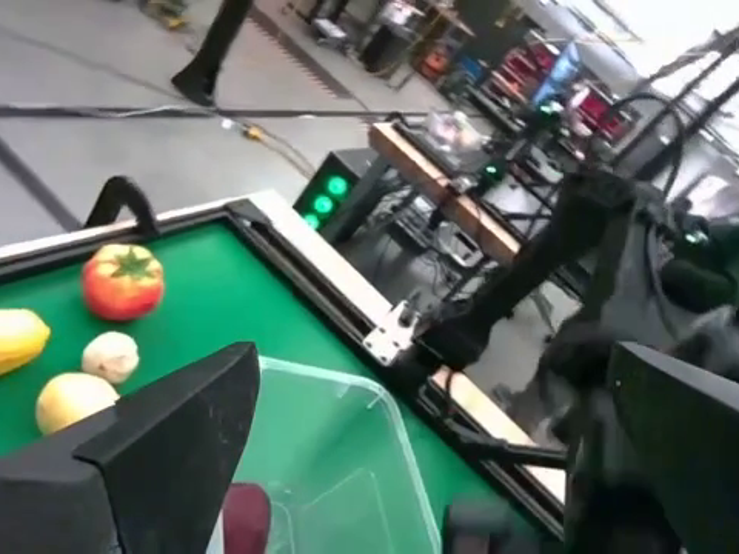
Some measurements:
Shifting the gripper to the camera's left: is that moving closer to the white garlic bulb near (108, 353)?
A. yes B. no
A
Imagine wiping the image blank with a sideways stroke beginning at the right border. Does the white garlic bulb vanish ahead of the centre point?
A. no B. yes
A
